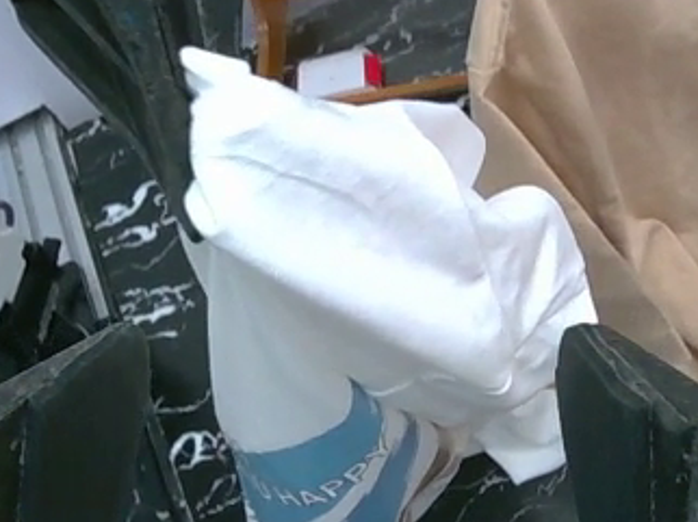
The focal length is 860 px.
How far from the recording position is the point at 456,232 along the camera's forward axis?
8.24 inches

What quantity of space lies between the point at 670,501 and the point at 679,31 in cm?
33.8

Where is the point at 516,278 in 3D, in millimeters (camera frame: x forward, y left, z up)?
(236, -47, -5)

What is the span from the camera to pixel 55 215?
2.667 feet

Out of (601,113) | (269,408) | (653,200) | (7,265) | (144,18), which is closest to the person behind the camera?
(144,18)

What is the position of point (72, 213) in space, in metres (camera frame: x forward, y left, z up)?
(0.808, 0.256, 0.045)

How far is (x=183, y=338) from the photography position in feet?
2.294

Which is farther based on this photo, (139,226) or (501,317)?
(139,226)

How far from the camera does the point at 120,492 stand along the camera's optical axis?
13.6 centimetres

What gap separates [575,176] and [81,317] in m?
0.511

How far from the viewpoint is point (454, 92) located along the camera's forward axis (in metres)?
0.741

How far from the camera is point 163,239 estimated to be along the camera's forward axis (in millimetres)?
761

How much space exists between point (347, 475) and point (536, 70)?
162 mm

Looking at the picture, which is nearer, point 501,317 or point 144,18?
point 144,18

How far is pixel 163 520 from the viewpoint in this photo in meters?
0.624

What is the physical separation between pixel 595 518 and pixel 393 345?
0.313 ft

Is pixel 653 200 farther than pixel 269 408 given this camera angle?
Yes

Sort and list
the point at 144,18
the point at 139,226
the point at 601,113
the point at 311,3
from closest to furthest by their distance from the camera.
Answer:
the point at 144,18 < the point at 601,113 < the point at 139,226 < the point at 311,3

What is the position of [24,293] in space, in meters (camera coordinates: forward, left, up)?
(0.607, 0.225, -0.022)

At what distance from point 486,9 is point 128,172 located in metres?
0.584

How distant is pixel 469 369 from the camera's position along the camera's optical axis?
0.229 m

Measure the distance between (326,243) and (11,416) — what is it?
0.326 ft

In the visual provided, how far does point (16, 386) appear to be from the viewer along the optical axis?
111 millimetres
